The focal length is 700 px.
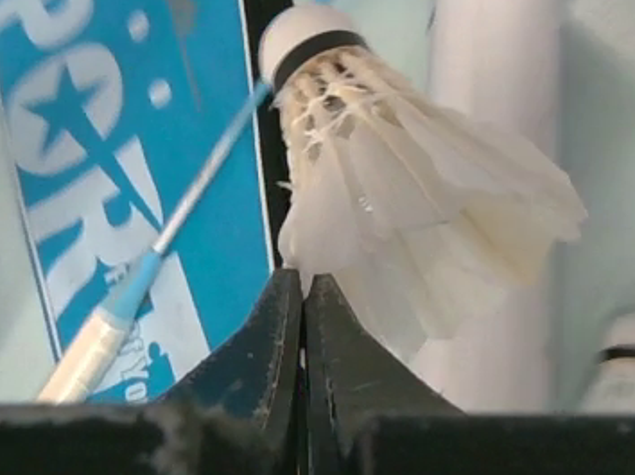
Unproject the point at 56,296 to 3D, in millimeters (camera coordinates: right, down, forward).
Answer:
(-170, 38, 457)

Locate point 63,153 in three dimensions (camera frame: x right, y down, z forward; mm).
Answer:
(-178, -59, 486)

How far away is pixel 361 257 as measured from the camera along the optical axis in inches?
6.09

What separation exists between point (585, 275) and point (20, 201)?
14.71 inches

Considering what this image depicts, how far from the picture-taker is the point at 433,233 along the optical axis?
0.527 feet

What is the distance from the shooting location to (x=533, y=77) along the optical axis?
0.311 meters

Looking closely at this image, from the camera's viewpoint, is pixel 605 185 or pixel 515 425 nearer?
pixel 515 425

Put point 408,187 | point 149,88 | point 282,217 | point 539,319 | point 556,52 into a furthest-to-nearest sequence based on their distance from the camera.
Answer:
point 149,88 → point 282,217 → point 556,52 → point 539,319 → point 408,187

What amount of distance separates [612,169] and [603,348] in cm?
8.7

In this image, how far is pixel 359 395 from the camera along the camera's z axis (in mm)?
83

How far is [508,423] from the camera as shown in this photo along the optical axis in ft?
0.113

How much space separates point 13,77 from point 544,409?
0.442m

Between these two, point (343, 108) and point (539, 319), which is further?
point (539, 319)

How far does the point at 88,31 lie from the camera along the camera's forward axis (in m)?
0.504

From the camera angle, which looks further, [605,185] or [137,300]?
[137,300]

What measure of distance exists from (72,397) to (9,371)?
0.091 meters

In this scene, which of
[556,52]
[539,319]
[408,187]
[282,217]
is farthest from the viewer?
[282,217]

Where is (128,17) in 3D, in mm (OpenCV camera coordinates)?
(-135, -157, 490)

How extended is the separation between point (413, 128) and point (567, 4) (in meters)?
0.215

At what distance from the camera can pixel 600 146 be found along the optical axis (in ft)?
1.123

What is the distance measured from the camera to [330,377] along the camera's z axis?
0.291ft

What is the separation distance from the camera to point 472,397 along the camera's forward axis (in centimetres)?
29.5

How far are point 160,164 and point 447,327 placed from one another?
1.034 feet
